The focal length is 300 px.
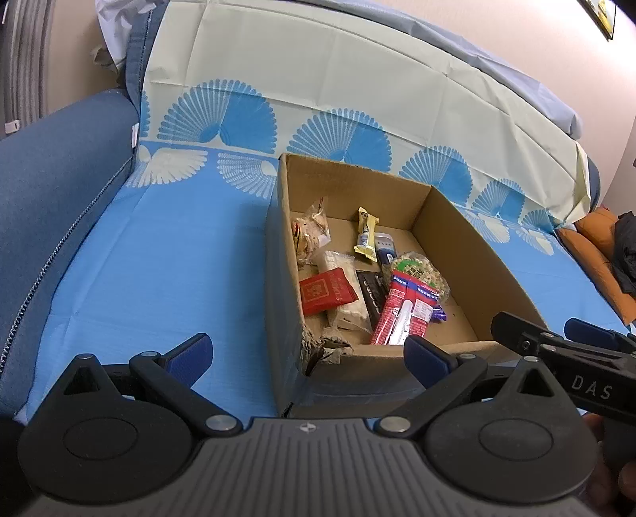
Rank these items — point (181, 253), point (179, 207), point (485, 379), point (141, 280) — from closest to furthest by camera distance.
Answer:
point (485, 379)
point (141, 280)
point (181, 253)
point (179, 207)

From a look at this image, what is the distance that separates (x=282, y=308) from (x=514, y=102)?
99.8 cm

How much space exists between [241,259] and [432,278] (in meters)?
0.26

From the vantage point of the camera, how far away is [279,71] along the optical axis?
553 millimetres

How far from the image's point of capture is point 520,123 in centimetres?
71.1

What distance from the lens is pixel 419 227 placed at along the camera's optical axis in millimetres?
517

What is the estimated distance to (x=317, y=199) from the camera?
479 millimetres

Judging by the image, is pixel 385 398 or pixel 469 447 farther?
pixel 385 398

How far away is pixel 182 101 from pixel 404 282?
58.7 centimetres

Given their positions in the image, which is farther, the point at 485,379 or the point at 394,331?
the point at 394,331

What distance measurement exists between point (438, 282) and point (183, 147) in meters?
0.59

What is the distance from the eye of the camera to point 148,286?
0.31 m

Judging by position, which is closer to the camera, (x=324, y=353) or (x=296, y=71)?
(x=324, y=353)

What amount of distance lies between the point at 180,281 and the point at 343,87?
56.2 centimetres

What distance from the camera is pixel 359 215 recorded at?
485mm

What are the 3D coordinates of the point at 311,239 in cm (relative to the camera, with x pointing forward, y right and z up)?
(35.3, 0.0, 3.2)

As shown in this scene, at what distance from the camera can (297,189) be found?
46.4 cm

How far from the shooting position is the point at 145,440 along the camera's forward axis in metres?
0.05

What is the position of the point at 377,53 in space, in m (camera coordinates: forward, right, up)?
(0.569, 0.159, 0.518)

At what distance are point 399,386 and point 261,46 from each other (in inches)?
26.90

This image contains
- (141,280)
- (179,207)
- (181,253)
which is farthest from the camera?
(179,207)

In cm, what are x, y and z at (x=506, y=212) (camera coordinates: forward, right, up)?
(85.2, 67.5, 18.9)

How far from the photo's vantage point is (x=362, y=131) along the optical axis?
658mm
